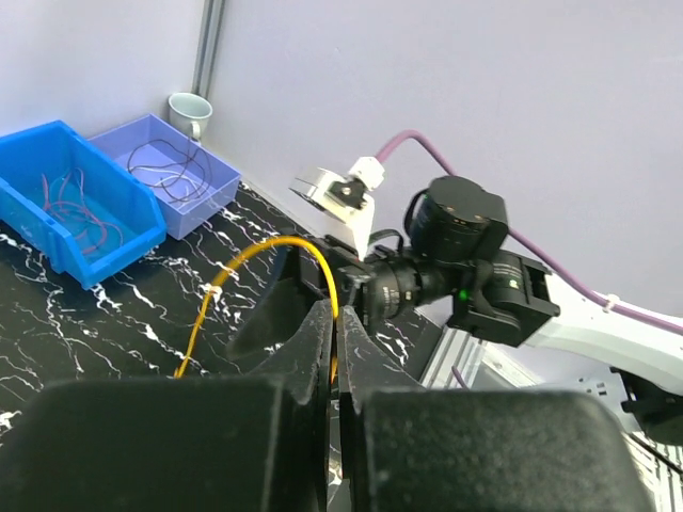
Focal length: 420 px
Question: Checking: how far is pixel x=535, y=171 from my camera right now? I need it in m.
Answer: The depth is 0.67 m.

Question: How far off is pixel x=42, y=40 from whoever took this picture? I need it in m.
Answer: Maybe 0.57 m.

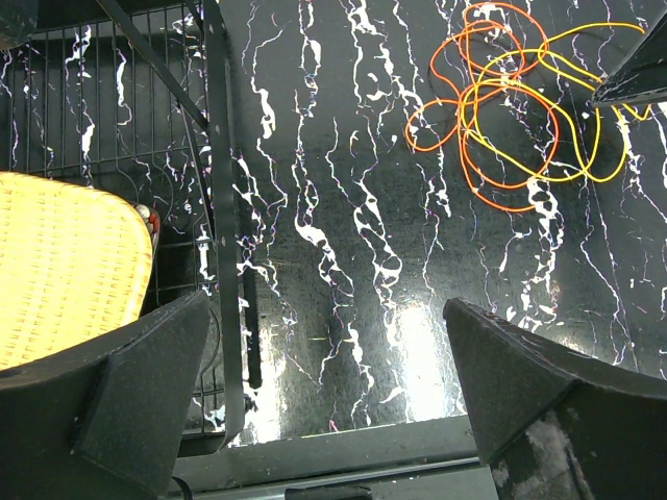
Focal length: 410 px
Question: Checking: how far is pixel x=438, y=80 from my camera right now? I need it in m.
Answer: The depth is 0.40 m.

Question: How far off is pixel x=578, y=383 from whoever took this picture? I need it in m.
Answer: Maybe 0.07 m.

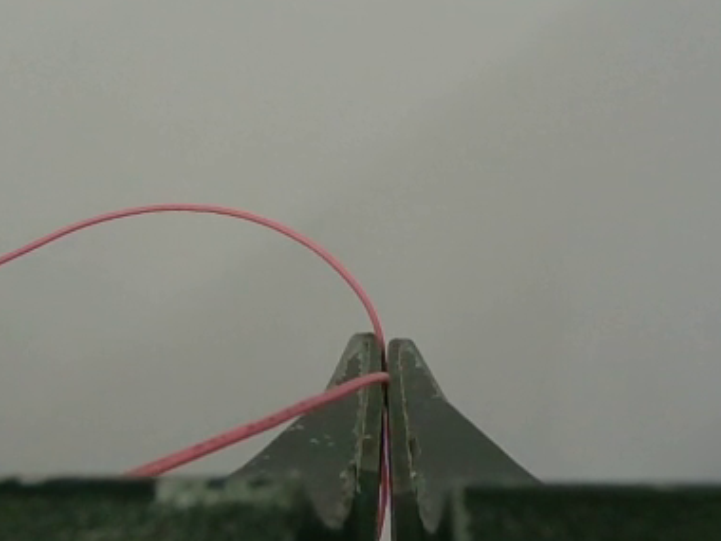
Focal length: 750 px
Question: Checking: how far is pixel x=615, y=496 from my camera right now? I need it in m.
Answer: The depth is 0.03 m.

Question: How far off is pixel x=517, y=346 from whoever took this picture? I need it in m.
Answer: Maybe 0.43 m.

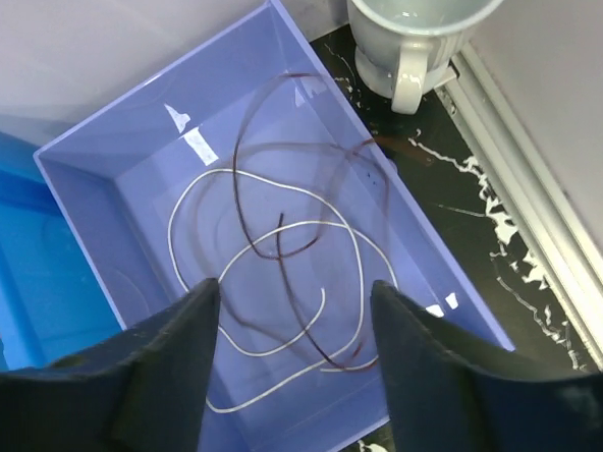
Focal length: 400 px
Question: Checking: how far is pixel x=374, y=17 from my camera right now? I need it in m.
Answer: The depth is 0.19 m.

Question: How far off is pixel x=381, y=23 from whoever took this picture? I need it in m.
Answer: Maybe 0.19 m.

